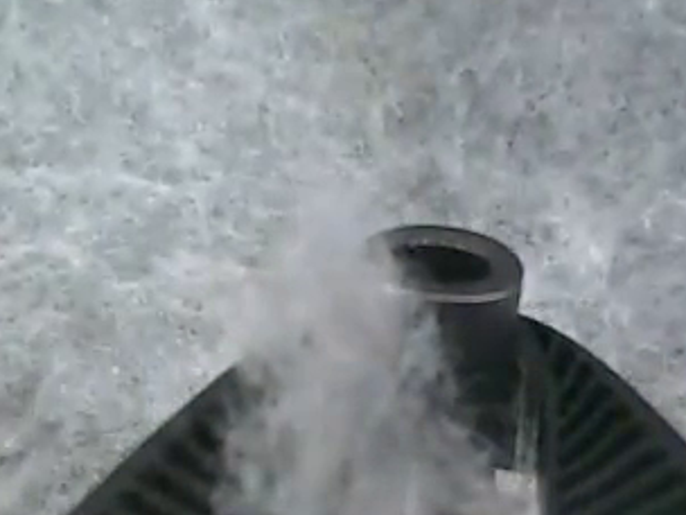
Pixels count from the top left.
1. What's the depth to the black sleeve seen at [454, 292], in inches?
~4 inches
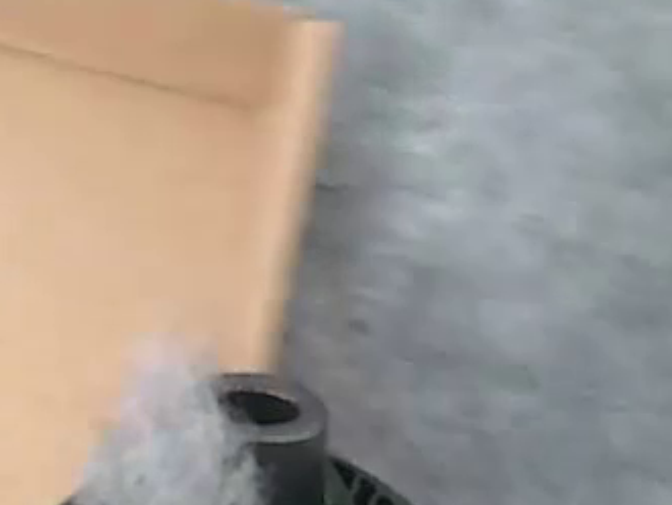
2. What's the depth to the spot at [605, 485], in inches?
~7 inches
